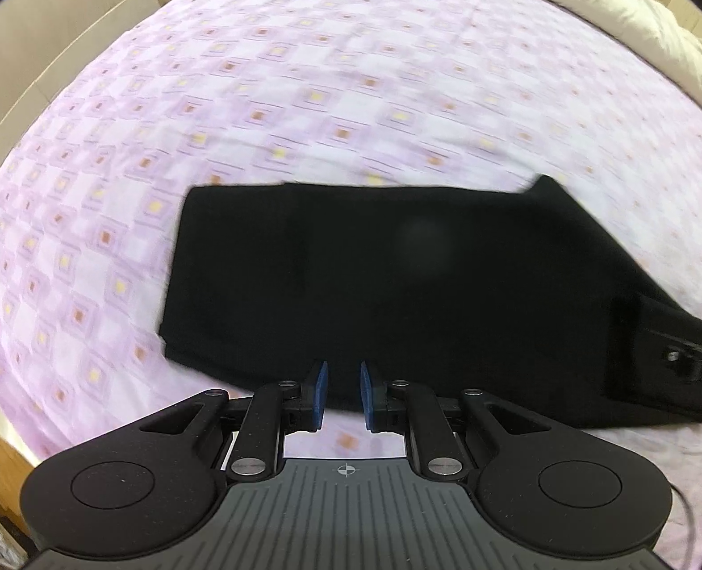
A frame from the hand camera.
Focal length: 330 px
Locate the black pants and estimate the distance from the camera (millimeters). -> <393, 285>, 227 mm
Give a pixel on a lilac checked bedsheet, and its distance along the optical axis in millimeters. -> <259, 106>, 296 mm
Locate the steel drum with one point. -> I can't spot any steel drum.
